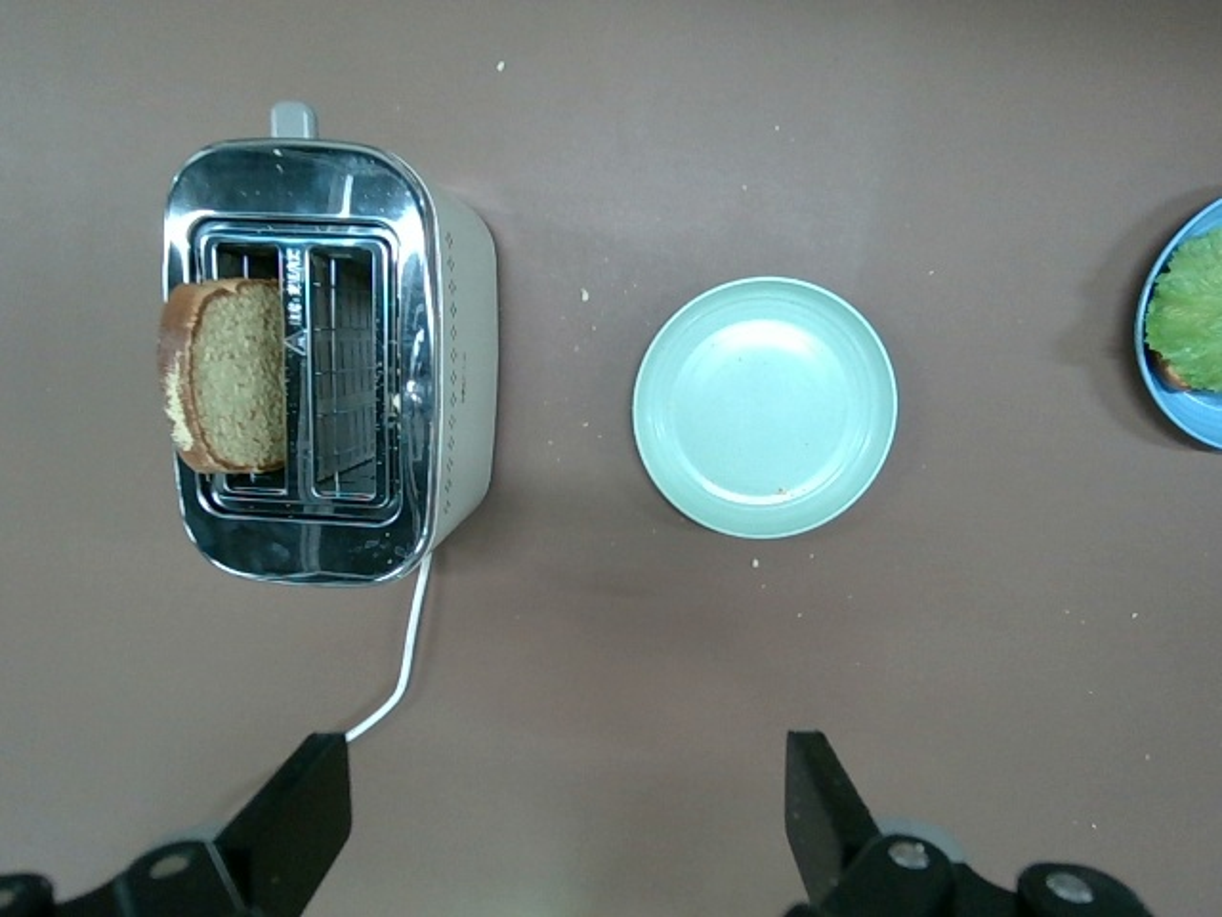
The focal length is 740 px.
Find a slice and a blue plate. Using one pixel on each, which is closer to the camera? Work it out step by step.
Slice: at (222, 325), depth ~ 38.0 cm
Blue plate: at (766, 402), depth ~ 57.4 cm
Compare the depths: 38.0 < 57.4
Answer: slice
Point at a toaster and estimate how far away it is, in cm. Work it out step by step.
Pixel: (379, 258)
Edges: (326, 141), (336, 584)
Size in the image = sqrt((336 - 326)**2 + (584 - 141)**2) = 443 px
Actual size ~ 24.3 cm
Depth = focal length * actual size / size in the image = 740 * 24.3 / 443 = 40.6 cm
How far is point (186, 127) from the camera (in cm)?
56.0
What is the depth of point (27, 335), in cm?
59.3
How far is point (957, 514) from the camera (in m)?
0.591
